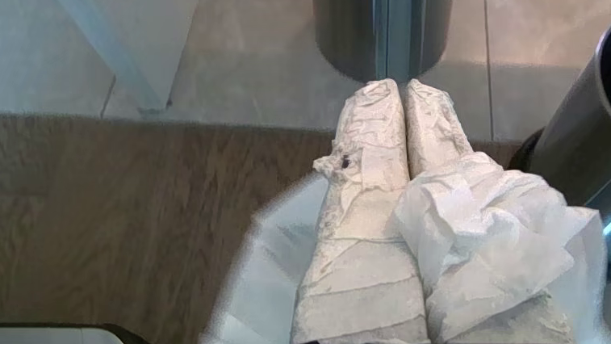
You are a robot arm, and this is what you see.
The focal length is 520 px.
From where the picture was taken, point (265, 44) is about 908 millimeters away.
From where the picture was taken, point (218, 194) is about 800 millimeters away.
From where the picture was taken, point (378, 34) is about 736 millimeters away.
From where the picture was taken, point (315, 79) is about 865 millimeters away.
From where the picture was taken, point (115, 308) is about 749 millimeters away.
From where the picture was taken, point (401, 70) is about 813 millimeters away.
